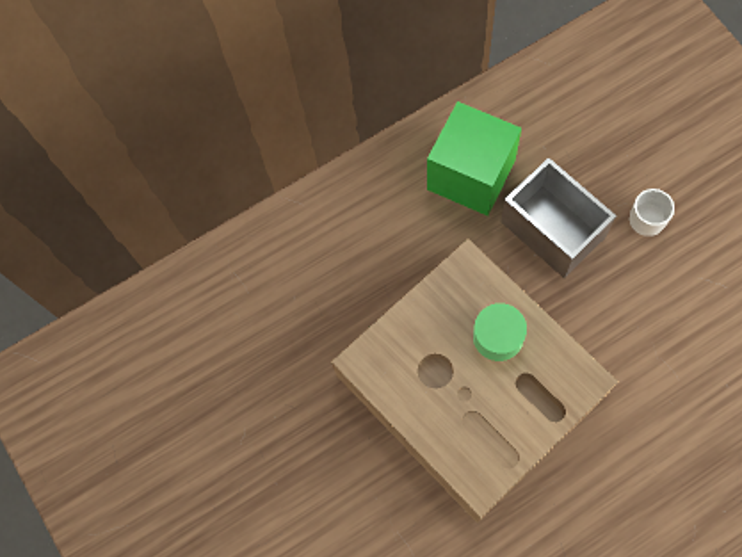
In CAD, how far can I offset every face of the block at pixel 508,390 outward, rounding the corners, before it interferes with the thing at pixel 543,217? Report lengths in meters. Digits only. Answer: 0.05
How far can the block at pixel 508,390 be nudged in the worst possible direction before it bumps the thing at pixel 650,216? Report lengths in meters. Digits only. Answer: 0.12
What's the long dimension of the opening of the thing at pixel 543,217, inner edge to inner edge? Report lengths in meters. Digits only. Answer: 0.07
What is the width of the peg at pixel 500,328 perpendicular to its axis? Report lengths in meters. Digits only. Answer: 0.04
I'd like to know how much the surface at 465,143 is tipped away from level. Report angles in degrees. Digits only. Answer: 0
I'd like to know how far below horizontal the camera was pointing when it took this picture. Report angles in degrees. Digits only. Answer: 69
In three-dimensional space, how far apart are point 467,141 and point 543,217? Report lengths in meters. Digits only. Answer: 0.10
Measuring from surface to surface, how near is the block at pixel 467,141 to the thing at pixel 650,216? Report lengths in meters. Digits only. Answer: 0.11
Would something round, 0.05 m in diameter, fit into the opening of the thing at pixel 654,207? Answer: nope
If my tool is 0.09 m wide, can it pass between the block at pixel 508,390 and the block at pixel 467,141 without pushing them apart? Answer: nope
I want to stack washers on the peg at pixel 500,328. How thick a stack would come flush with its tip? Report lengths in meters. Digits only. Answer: 0.02
